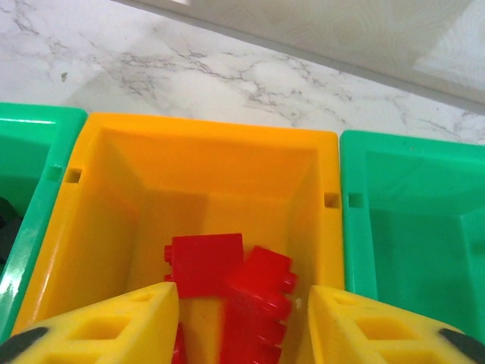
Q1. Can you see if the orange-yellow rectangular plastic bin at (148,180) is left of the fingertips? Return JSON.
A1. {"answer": true}

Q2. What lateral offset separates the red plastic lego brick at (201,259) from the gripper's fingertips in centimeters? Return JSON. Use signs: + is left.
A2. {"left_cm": 2.3}

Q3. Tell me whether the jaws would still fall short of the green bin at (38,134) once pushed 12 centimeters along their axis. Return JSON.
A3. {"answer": false}

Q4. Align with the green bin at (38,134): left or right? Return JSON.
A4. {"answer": "left"}

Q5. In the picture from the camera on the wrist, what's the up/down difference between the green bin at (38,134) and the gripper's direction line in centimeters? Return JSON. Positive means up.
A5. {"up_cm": 3.3}

